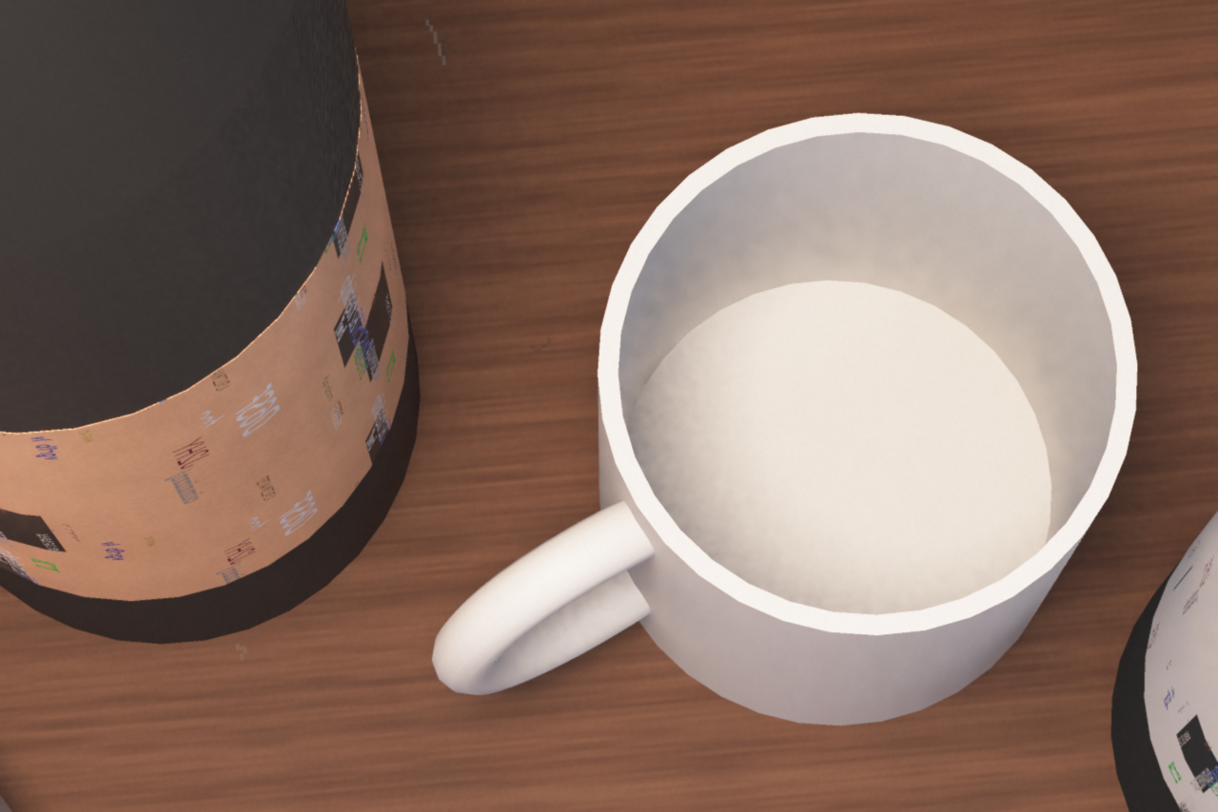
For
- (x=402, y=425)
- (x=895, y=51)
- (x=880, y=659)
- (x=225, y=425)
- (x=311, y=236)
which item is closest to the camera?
(x=311, y=236)

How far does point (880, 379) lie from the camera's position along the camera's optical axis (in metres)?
0.623

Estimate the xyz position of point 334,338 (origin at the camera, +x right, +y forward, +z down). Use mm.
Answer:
(-39, 504, -10)

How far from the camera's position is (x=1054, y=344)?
585 millimetres

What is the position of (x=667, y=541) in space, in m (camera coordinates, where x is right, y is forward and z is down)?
(0.009, 0.532, 0.020)

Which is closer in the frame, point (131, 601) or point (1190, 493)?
point (131, 601)

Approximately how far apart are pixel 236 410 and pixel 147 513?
0.037 meters

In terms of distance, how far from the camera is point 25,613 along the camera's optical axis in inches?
24.30

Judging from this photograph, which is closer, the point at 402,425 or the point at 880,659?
the point at 880,659

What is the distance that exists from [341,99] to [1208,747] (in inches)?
6.79

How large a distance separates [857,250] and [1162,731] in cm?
10.1

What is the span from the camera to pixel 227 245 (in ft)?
1.407

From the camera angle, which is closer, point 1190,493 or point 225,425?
point 225,425

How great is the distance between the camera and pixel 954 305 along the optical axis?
0.619 m

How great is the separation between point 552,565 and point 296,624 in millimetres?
89

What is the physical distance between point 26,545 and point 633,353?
0.105 m

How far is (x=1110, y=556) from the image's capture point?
620mm

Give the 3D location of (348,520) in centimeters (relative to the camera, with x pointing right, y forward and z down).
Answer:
(-4.3, 59.3, 1.9)

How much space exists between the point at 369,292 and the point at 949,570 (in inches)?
5.57

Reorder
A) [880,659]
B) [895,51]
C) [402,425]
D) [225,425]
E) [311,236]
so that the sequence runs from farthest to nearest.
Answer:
[895,51], [402,425], [880,659], [225,425], [311,236]

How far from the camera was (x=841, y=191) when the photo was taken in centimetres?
57.7

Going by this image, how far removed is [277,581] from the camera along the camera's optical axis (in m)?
0.592

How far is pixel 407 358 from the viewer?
591 millimetres
